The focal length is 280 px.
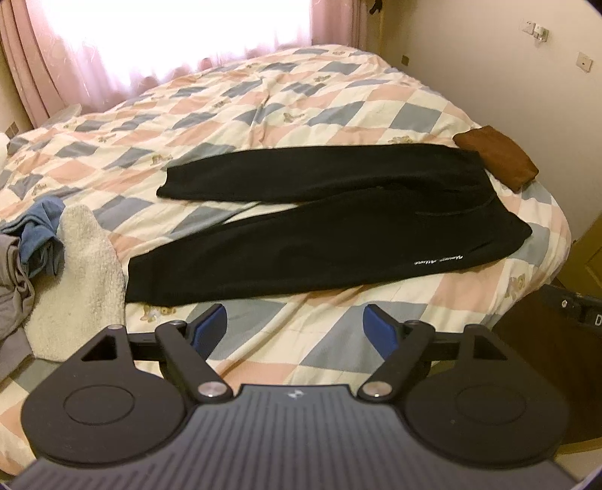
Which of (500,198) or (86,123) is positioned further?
(86,123)

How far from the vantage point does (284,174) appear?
0.673 metres

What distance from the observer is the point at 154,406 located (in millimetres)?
50

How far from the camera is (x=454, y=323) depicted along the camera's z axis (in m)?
0.427

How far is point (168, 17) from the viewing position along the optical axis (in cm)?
123.0

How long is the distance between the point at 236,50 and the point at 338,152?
151.4 cm

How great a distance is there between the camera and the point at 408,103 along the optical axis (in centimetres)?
80.9

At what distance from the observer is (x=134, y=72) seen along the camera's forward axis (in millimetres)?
1396

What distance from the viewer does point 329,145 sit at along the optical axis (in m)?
0.746

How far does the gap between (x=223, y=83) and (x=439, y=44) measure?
5.207 ft

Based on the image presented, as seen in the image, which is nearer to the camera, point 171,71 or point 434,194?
point 434,194

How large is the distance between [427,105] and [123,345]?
3.368 ft

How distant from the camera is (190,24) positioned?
1335 mm

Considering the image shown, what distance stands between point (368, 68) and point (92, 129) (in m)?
1.251

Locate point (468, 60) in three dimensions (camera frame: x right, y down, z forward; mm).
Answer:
(1142, -1205, 1321)

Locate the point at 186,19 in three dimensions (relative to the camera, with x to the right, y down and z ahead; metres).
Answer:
(-0.715, -1.441, 1.295)

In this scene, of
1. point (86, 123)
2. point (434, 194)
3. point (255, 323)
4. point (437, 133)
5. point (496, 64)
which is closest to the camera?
point (255, 323)

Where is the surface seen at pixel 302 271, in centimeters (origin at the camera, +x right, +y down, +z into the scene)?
(1.1, 5.1, 49.8)

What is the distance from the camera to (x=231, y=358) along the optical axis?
0.413 metres

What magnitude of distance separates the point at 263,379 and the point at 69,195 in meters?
0.765

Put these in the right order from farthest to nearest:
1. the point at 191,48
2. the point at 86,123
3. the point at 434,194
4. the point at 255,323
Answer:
the point at 191,48 → the point at 86,123 → the point at 434,194 → the point at 255,323

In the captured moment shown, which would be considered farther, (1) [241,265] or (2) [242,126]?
(2) [242,126]

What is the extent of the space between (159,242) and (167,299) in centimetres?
15.0
